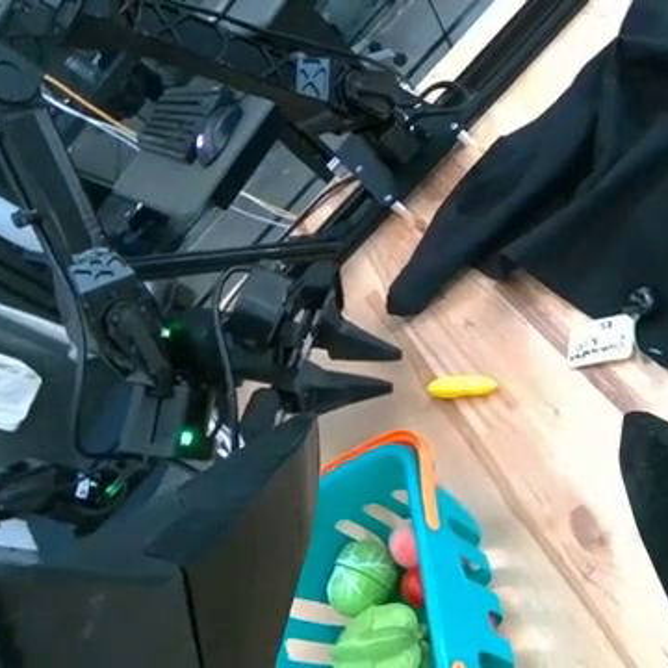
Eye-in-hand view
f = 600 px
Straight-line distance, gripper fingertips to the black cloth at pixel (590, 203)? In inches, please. 15.2 in
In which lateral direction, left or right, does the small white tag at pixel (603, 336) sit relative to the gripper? right
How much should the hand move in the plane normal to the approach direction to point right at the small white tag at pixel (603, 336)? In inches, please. right: 4.7 in; down: 3.8 in
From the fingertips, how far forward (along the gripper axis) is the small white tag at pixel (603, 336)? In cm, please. 30.5 cm
